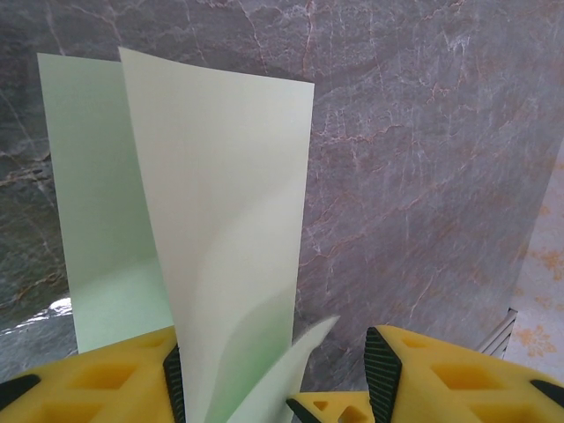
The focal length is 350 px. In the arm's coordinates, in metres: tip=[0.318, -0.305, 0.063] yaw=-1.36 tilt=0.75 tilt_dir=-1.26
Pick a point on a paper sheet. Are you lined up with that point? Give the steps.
Paper sheet: pixel (222, 137)
Spot straight below the gripper: (193, 272)
Error right in the image ≈ 0.016 m
Error up in the image ≈ 0.048 m
Image right, in the arm's axes = (cos(yaw), sin(yaw)) = (cos(-1.36), sin(-1.36)) = (0.209, -0.978)
Image up, in the arm's axes = (-sin(yaw), cos(yaw)) = (0.978, 0.209)
Move = error right * image right + error up * image up = 0.016 * (0.209, -0.978) + 0.048 * (0.978, 0.209) = (0.050, -0.006) m
Target = tip + move = (0.318, -0.305) + (0.050, -0.006) = (0.368, -0.311) m
Length of the move = sqrt(0.050^2 + (-0.006)^2) = 0.050 m
Lined up (within 0.02 m)? 0.050 >= 0.02, so no
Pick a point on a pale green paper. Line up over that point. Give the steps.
Pale green paper: pixel (118, 294)
Spot straight below the gripper: (193, 272)
Error right in the image ≈ -0.026 m
Error up in the image ≈ 0.003 m
Image right, in the arm's axes = (cos(yaw), sin(yaw)) = (cos(-1.36), sin(-1.36)) = (0.209, -0.978)
Image up, in the arm's axes = (-sin(yaw), cos(yaw)) = (0.978, 0.209)
Move = error right * image right + error up * image up = -0.026 * (0.209, -0.978) + 0.003 * (0.978, 0.209) = (-0.002, 0.026) m
Target = tip + move = (0.318, -0.305) + (-0.002, 0.026) = (0.316, -0.279) m
Length of the move = sqrt((-0.002)^2 + 0.026^2) = 0.026 m
Lined up before moving (within 0.02 m)? 0.026 >= 0.02, so no
